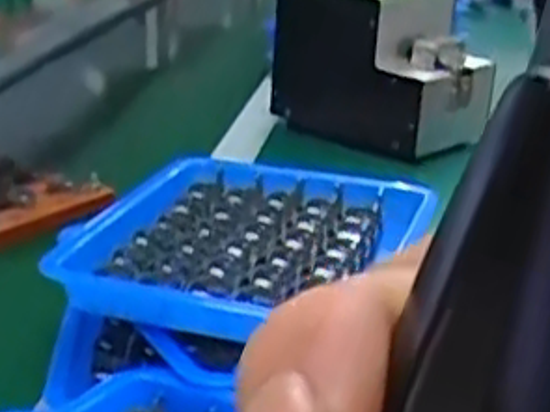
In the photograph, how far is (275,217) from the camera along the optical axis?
648 millimetres

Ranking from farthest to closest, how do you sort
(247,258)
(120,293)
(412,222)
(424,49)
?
(424,49) > (412,222) > (247,258) > (120,293)

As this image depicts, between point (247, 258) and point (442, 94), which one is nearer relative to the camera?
point (247, 258)

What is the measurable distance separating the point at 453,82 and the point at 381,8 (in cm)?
9.9

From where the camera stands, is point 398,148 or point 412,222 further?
point 398,148

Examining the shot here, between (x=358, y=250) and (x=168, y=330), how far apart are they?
0.432 ft

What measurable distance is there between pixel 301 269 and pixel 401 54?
0.506m

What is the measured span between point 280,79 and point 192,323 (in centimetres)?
61.6

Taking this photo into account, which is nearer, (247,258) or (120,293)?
(120,293)

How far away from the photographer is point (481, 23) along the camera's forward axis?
159.7cm

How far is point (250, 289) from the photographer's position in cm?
55.1

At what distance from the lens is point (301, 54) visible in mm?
1079

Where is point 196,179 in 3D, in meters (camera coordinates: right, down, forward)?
(-0.049, -0.016, 0.684)

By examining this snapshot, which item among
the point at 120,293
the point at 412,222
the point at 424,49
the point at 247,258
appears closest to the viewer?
the point at 120,293

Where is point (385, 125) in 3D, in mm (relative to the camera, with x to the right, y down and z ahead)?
(105, -77, 1049)

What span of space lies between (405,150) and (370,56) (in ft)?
0.320

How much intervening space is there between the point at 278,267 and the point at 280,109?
1.773 ft

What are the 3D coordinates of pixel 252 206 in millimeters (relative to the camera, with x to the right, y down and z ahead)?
(-14, 0, 657)

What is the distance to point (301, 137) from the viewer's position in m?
1.059

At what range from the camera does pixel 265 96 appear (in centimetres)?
113.9

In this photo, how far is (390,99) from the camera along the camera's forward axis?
1049 millimetres

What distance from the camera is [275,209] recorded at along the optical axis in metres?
0.656

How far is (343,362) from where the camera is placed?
113 mm
